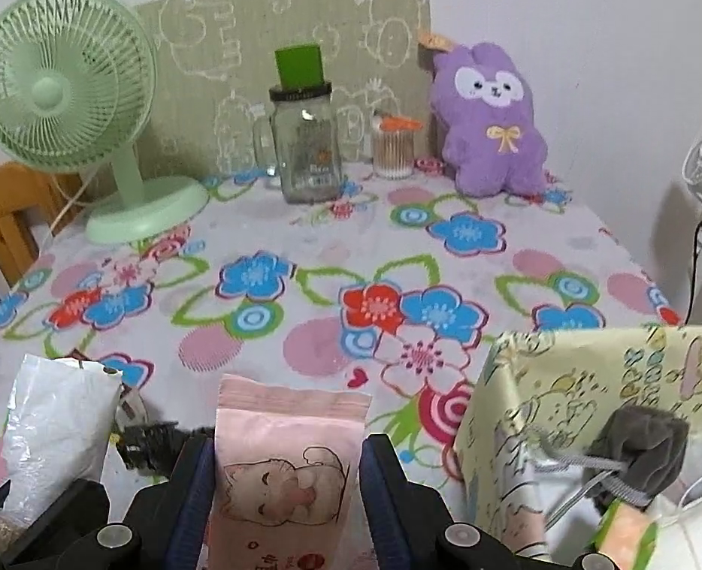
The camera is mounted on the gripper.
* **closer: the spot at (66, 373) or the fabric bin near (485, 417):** the spot at (66, 373)
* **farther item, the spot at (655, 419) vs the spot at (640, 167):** the spot at (640, 167)
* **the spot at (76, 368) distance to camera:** 4.9 inches
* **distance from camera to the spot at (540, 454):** 8.9 inches
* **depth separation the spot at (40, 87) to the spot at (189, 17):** 7.2 inches
